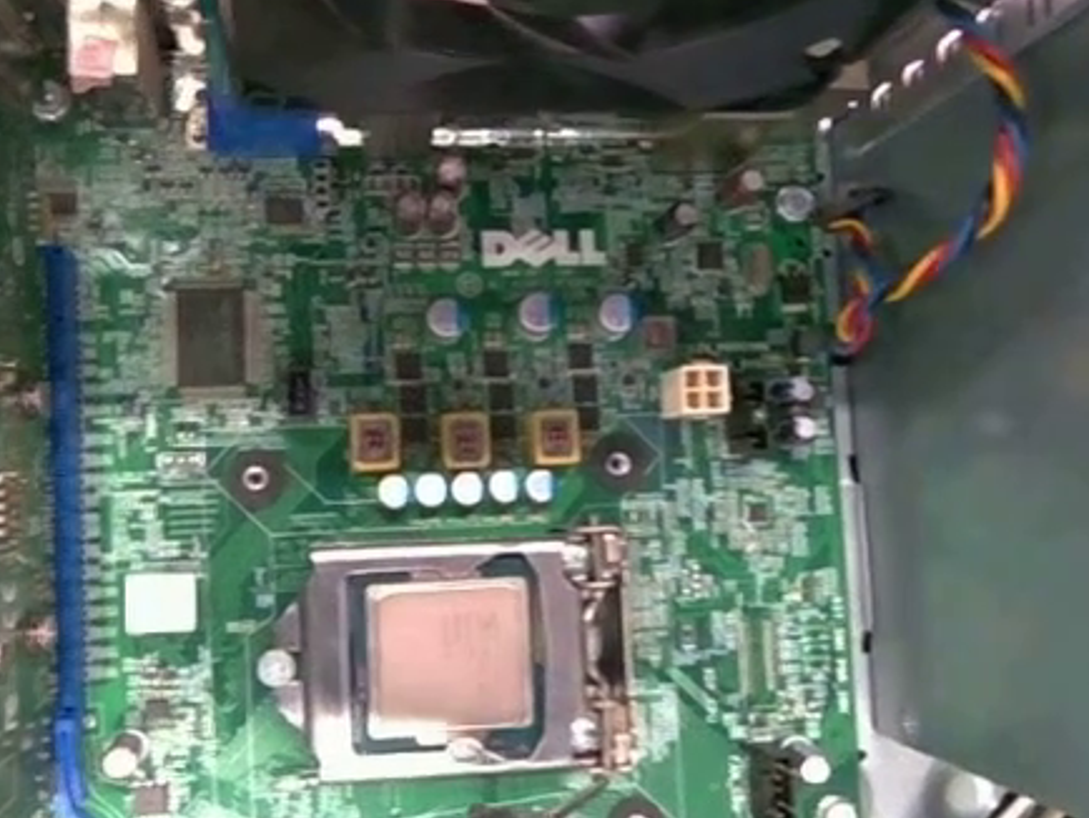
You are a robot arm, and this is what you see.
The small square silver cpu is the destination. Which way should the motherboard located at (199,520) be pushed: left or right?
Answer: Right
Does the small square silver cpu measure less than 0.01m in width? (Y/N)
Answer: N
